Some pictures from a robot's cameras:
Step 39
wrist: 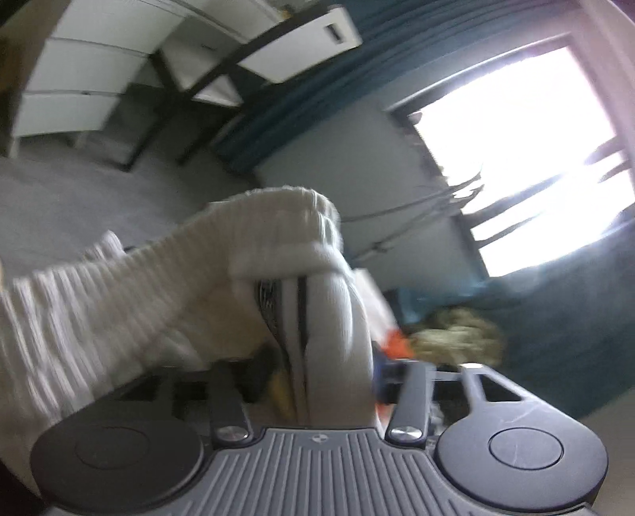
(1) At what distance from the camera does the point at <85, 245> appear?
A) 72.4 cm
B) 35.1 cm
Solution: A)
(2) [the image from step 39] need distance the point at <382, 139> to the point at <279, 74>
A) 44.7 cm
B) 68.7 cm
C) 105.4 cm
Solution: B)
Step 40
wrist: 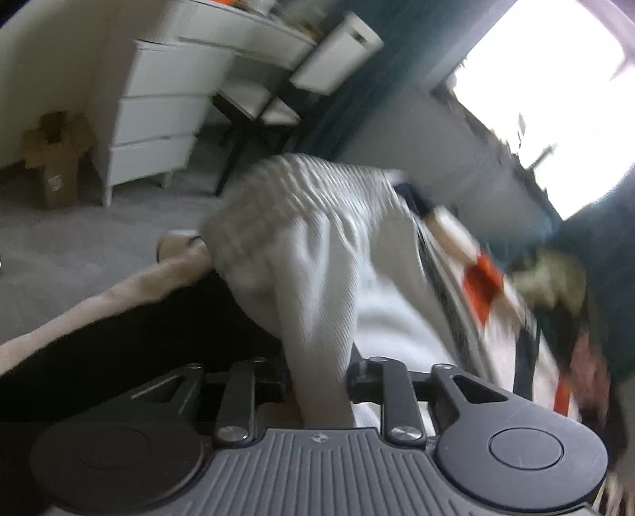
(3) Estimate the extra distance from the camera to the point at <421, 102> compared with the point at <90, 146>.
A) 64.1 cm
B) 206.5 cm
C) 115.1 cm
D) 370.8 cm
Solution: A)
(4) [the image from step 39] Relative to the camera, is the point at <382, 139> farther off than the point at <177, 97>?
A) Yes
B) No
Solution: A)
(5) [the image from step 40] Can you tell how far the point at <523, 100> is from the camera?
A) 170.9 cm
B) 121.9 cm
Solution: B)
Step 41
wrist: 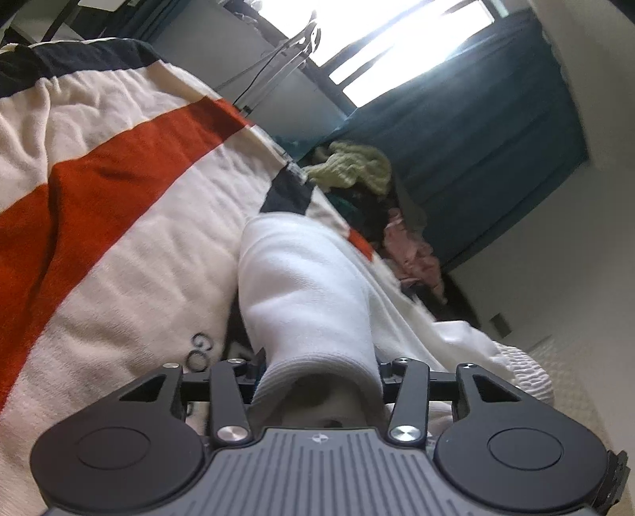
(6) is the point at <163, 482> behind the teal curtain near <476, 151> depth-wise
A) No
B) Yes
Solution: A)
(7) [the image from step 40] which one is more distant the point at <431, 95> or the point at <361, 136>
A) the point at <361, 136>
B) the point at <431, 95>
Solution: A)
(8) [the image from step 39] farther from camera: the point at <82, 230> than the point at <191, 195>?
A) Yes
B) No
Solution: B)
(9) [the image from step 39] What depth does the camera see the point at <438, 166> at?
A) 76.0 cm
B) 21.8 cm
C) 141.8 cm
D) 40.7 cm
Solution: C)
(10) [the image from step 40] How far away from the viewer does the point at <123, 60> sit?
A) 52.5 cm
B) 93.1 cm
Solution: A)
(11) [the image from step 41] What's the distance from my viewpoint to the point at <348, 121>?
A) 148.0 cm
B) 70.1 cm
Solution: A)
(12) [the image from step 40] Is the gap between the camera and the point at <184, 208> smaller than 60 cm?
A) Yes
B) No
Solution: B)
